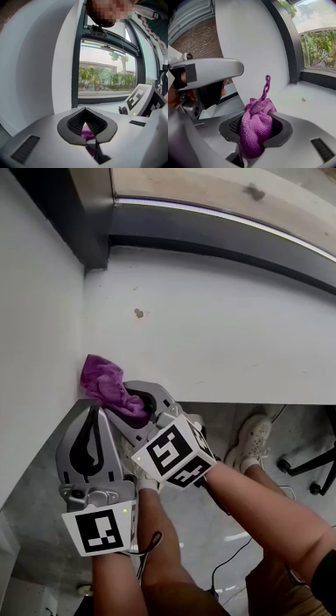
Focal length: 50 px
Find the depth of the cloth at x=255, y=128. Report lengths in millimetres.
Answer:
56 mm
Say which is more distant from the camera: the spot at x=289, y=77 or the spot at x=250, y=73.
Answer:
the spot at x=289, y=77
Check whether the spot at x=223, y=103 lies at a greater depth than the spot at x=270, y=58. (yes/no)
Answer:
yes
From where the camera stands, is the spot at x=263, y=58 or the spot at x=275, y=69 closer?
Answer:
the spot at x=263, y=58
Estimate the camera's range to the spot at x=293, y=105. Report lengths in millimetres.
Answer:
117 mm
